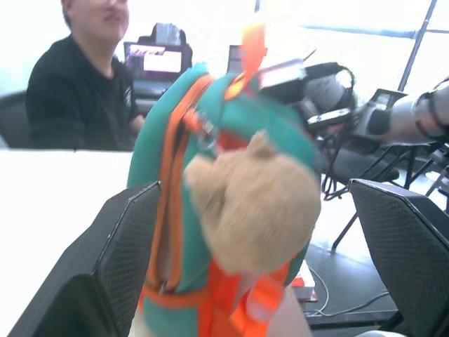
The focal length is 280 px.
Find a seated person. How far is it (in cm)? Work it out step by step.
Pixel: (85, 84)
Endpoints: (31, 74), (130, 74)
Apparent size = 130 - 31 = 99 px
Physical size ≈ 30.4 cm
Distance = focal length · physical size / apparent size = 280 · 30.4 / 99 = 86.0 cm
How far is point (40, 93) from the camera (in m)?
0.810
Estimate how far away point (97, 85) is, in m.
0.882
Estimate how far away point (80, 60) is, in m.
0.849
